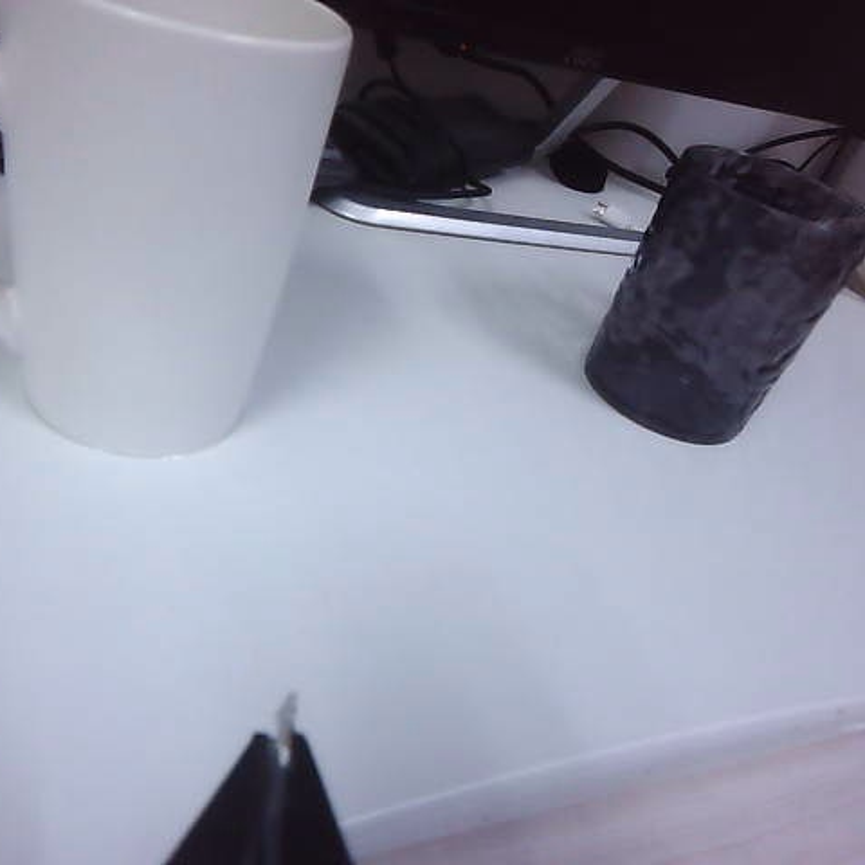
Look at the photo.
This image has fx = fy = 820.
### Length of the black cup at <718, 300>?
116 mm.

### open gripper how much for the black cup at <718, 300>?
71 mm.

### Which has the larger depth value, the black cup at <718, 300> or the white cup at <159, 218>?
The black cup.

